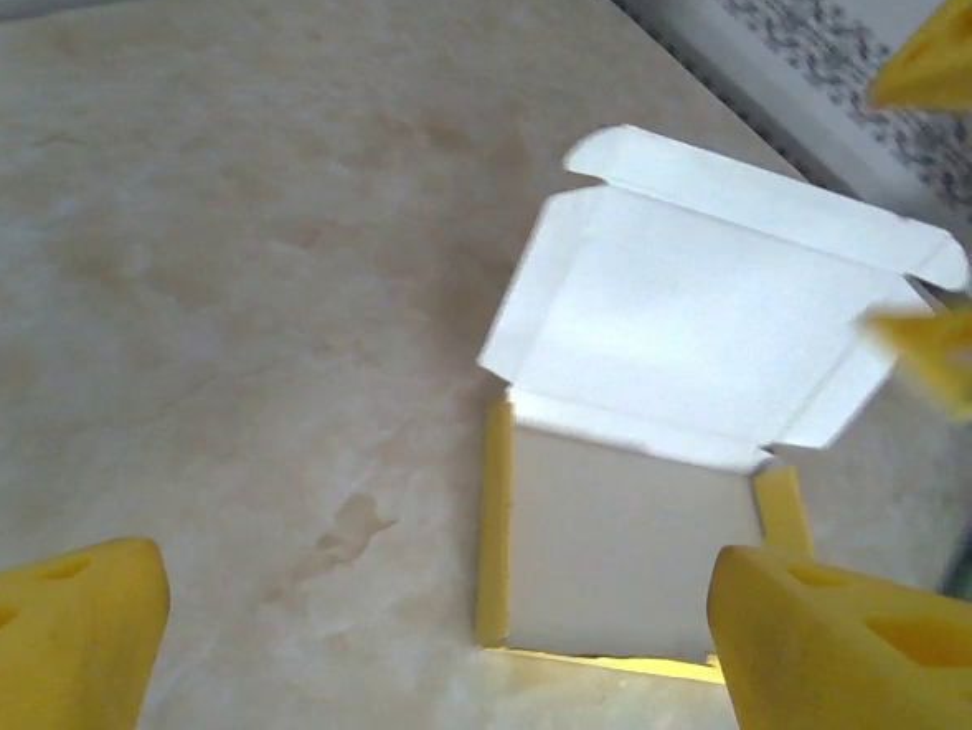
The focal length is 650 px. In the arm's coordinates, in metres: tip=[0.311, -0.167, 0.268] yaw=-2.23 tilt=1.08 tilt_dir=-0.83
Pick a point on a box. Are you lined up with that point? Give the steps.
Box: at (626, 532)
Where the gripper would land if it went straight down: (267, 709)
Offset right in the picture ≈ 0.199 m
Offset up in the picture ≈ 0.100 m
Picture right, in the arm's axes = (cos(yaw), sin(yaw)) = (cos(-2.23), sin(-2.23)) = (-0.612, -0.790)
Picture up, in the arm's axes = (-sin(yaw), cos(yaw)) = (0.790, -0.612)
Move = offset right × picture right + offset up × picture up = 0.199 × (-0.612, -0.790) + 0.100 × (0.790, -0.612) = (-0.043, -0.218) m
Goal = tip + move = (0.311, -0.167) + (-0.043, -0.218) = (0.268, -0.385) m
Distance to move = √((-0.043)² + (-0.218)²) = 0.222 m
Lined up (within 0.02 m)? 0.222 ≥ 0.02, so no
